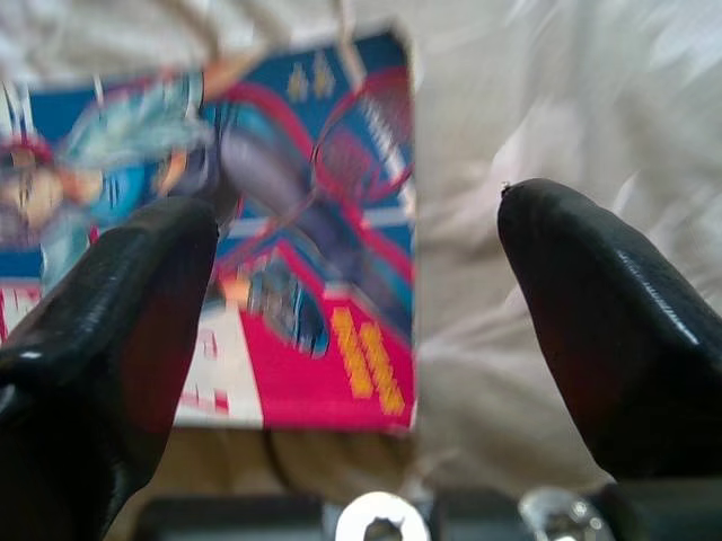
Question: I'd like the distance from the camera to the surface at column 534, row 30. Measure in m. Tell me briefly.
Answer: Estimated at 0.19 m.

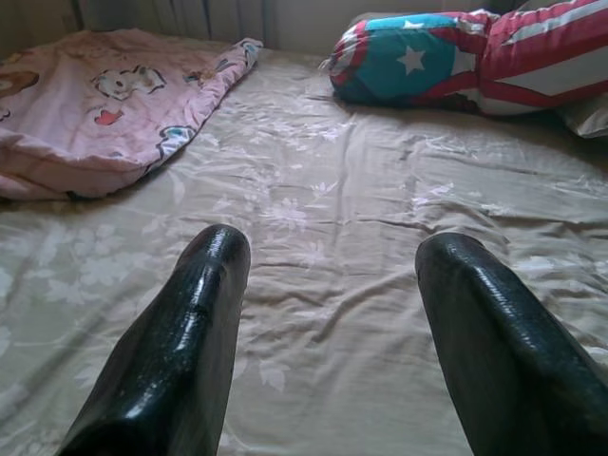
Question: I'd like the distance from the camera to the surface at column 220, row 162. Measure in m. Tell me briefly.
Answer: Estimated at 0.77 m.

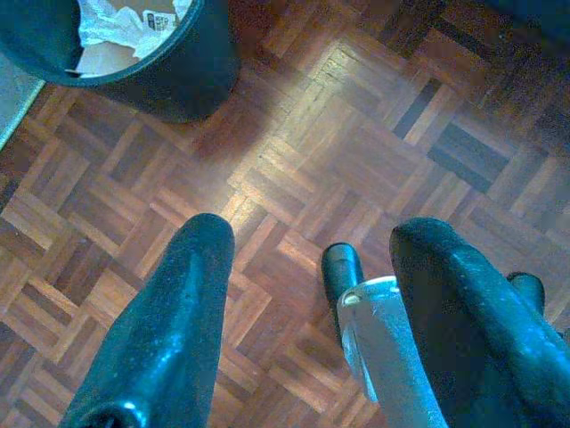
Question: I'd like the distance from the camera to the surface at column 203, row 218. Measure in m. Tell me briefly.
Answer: Estimated at 0.09 m.

